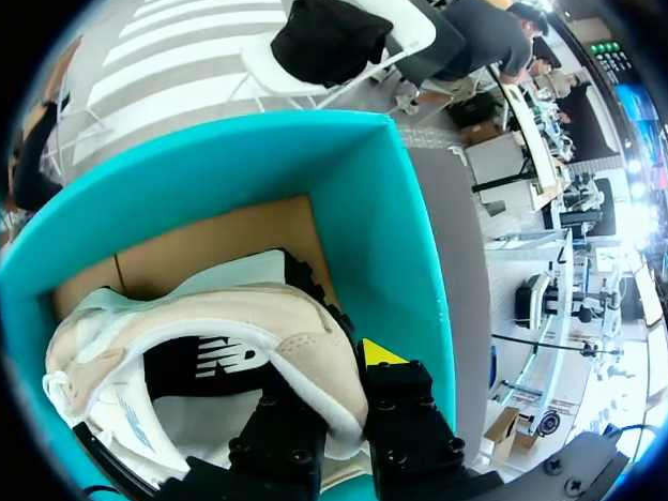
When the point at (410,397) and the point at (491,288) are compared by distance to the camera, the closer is the point at (410,397).
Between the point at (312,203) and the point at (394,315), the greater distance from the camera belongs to the point at (312,203).
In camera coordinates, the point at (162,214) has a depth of 12.1 centimeters.
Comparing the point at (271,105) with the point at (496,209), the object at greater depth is the point at (496,209).
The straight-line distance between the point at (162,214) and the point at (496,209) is 223.3 centimeters.
